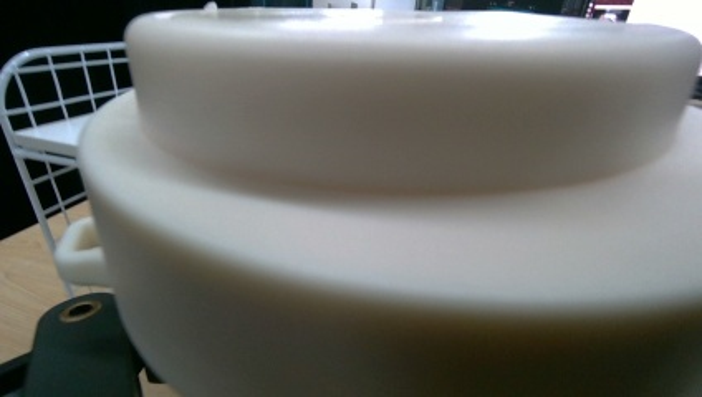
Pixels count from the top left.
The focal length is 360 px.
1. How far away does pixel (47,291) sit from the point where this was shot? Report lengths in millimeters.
394 millimeters.
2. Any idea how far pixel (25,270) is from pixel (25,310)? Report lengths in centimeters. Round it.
8 centimeters.
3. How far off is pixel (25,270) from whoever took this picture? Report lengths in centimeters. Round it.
43 centimeters.
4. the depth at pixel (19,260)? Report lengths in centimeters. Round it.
44 centimeters.
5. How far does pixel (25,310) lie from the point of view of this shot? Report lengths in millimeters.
370 millimeters.
